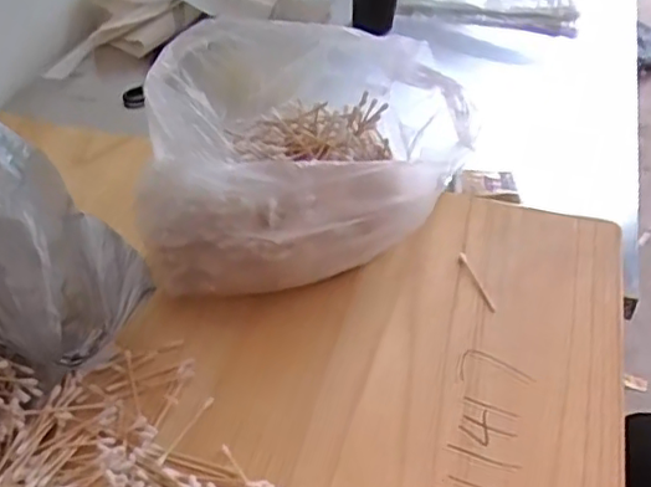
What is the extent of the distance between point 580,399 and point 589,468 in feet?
0.177

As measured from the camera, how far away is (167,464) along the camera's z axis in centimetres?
49.7

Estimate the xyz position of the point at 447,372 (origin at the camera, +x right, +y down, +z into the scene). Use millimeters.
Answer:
(95, 100, 550)

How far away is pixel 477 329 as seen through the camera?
577 millimetres

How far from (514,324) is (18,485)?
0.389 meters

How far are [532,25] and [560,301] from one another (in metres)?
0.586

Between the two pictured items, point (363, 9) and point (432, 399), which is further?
point (363, 9)

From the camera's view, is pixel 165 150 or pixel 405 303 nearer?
pixel 165 150

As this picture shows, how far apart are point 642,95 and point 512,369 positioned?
1344 mm

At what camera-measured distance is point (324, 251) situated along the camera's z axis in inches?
21.46

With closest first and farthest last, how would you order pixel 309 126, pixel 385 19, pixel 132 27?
pixel 309 126, pixel 132 27, pixel 385 19

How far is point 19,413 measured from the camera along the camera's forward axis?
1.634ft

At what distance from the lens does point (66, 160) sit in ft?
2.517

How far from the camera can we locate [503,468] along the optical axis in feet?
1.621

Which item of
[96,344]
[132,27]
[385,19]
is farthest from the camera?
[385,19]

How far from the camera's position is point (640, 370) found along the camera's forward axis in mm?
1128

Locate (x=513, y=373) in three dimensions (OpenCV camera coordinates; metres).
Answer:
(0.146, 0.100, 0.550)

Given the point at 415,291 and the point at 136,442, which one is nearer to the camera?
the point at 136,442

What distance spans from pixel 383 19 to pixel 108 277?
29.24 inches

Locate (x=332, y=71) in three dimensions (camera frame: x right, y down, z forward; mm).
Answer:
(6, -147, 602)

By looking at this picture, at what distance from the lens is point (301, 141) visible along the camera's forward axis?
59.4 cm

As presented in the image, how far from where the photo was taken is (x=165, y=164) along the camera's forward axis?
0.533 meters

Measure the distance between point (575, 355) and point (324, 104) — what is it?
0.967 feet
